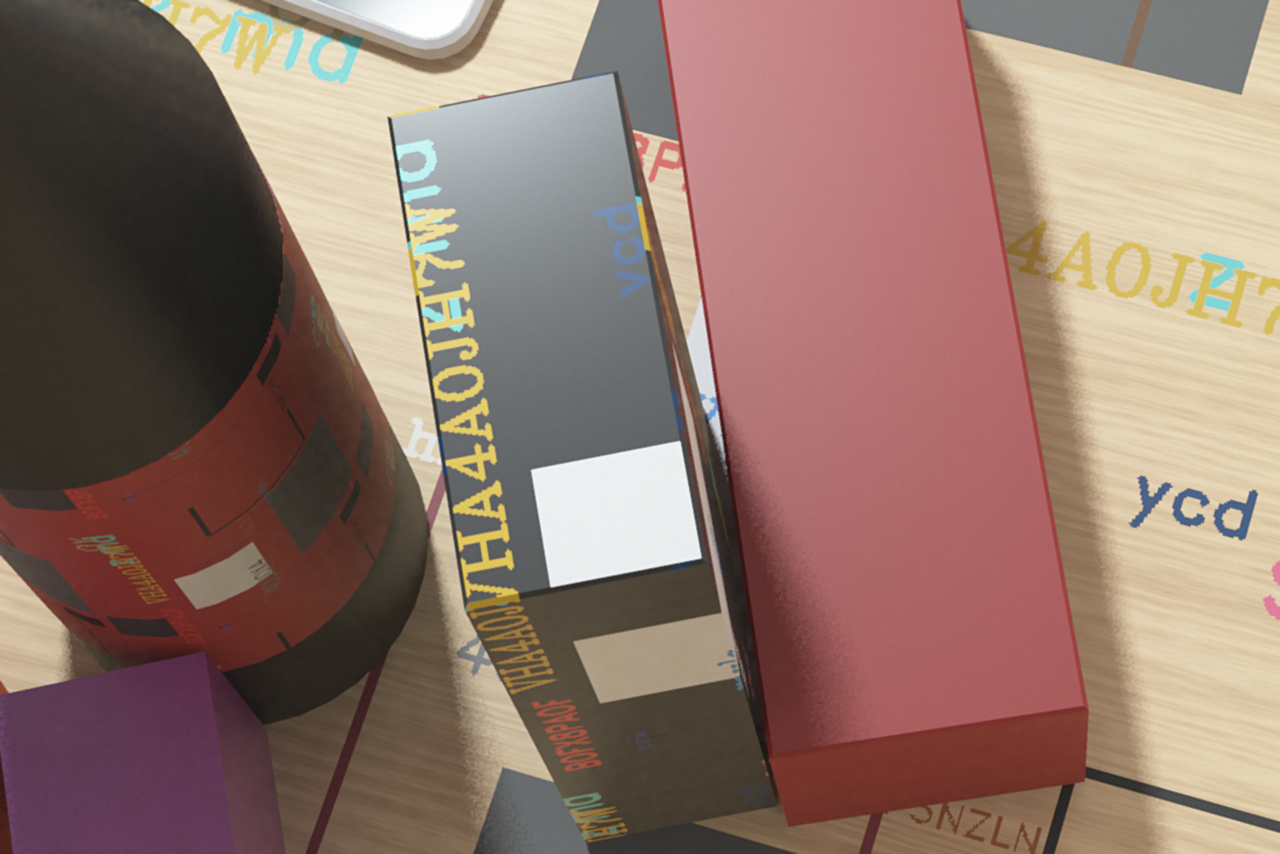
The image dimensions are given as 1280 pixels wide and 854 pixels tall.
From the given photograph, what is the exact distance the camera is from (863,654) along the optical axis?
0.653m

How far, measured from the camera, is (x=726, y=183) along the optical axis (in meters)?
0.687

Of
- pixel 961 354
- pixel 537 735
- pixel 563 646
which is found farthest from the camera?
pixel 961 354

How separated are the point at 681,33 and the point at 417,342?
92 millimetres

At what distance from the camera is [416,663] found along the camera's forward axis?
71.9 cm

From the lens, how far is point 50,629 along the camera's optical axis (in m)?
0.730

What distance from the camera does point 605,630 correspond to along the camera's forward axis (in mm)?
574

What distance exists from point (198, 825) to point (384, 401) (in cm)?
12.0

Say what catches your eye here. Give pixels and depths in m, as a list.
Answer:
- box (579, 455): 0.558 m

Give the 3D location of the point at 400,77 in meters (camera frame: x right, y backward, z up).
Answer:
(-0.052, -0.764, 0.075)

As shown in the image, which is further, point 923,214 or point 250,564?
point 923,214

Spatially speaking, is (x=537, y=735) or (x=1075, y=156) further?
(x=1075, y=156)

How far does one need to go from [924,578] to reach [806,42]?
0.112m

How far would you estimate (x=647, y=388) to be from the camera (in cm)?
56.1

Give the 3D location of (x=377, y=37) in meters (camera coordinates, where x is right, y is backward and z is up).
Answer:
(-0.056, -0.762, 0.084)

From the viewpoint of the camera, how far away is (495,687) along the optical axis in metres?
0.716

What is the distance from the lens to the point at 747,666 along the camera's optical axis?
679 millimetres

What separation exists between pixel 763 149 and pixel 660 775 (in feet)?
0.404
